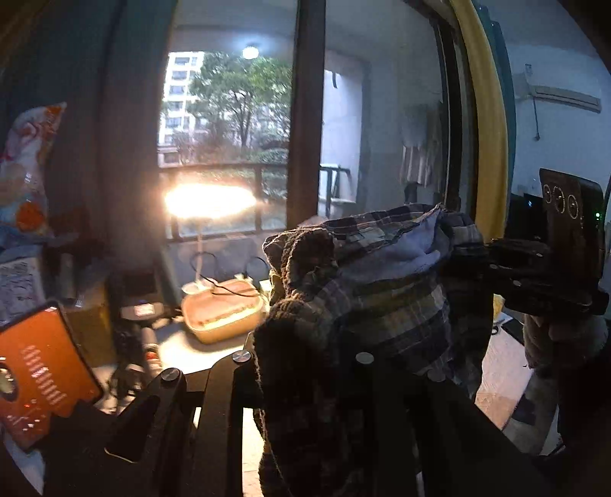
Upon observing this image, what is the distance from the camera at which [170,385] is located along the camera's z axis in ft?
0.197

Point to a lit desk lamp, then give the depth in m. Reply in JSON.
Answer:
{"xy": [210, 201], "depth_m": 0.372}

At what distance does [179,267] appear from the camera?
47.7cm

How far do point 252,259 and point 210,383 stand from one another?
1.743ft

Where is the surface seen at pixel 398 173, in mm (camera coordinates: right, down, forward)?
(884, -722, 1942)

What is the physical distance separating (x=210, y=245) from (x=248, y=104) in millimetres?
387

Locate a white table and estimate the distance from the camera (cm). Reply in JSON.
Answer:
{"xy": [183, 352], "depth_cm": 39.1}

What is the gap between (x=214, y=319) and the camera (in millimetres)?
422

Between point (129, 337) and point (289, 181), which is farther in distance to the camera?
point (289, 181)

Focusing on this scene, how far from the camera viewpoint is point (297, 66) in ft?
1.685

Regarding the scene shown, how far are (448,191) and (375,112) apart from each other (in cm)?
147.3

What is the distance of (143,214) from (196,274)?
0.680 feet

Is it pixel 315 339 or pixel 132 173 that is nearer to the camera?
pixel 315 339

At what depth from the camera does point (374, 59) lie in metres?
1.677

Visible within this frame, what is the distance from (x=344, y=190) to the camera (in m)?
2.533

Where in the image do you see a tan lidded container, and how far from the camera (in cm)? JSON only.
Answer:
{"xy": [225, 312], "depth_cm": 43.9}

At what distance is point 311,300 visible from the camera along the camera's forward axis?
8.1 cm

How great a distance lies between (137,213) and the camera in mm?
357

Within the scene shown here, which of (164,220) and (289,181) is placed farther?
(289,181)

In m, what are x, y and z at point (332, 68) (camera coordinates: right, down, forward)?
(0.299, -1.866, 1.834)
